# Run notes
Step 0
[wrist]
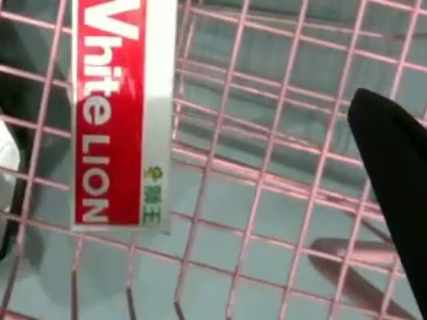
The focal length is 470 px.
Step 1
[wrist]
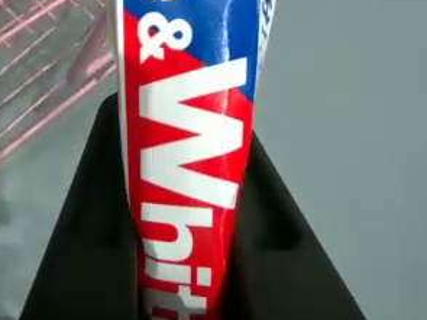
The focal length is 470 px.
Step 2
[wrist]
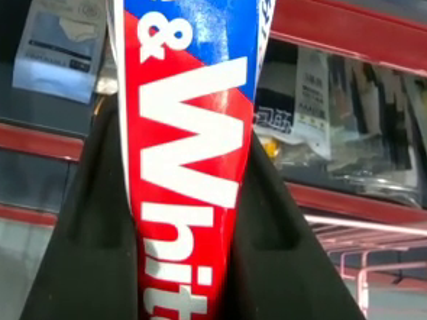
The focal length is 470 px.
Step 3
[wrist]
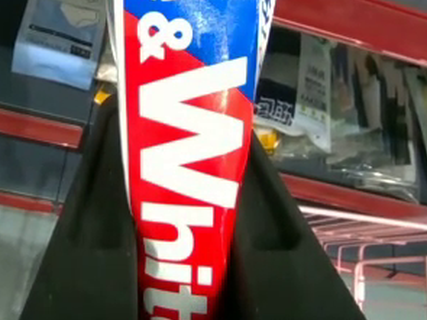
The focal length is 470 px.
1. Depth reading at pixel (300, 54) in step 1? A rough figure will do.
116 cm
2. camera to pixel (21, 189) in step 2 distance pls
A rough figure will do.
99 cm
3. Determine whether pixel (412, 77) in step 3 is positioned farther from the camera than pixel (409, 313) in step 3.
No
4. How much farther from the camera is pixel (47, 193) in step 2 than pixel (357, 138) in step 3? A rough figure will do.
23 cm
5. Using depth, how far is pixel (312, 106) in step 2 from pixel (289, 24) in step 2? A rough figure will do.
38 cm
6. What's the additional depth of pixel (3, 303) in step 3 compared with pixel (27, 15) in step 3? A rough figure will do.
36 cm
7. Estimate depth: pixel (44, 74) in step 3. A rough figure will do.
64 cm
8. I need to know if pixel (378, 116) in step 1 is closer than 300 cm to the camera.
Yes
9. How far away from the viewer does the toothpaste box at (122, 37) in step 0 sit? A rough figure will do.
15 cm
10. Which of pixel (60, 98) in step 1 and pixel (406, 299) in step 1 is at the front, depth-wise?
Pixel (60, 98) in step 1
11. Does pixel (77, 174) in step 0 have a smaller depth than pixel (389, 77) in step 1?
Yes
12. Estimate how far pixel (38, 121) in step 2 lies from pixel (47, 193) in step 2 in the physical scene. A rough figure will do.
40 cm
